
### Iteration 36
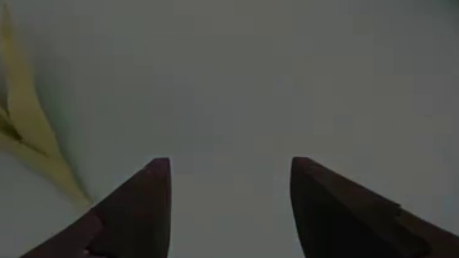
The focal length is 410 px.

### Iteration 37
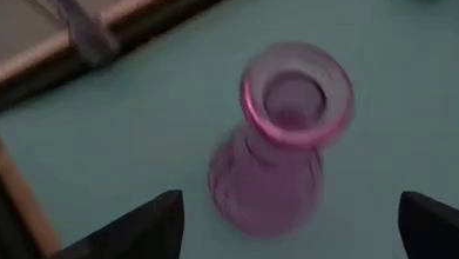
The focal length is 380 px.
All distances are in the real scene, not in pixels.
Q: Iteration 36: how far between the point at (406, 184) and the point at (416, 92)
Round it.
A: About 6 cm
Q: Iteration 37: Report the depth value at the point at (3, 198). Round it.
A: About 23 cm
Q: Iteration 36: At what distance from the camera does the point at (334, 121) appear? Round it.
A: About 26 cm
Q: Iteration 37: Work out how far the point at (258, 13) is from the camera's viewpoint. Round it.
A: About 29 cm
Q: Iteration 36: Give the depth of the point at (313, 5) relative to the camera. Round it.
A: About 24 cm
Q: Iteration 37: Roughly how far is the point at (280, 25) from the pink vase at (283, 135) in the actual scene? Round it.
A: About 17 cm
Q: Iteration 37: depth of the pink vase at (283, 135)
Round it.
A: About 13 cm
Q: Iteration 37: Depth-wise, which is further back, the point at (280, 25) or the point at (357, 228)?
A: The point at (280, 25)
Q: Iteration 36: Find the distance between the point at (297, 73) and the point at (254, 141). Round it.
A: About 5 cm
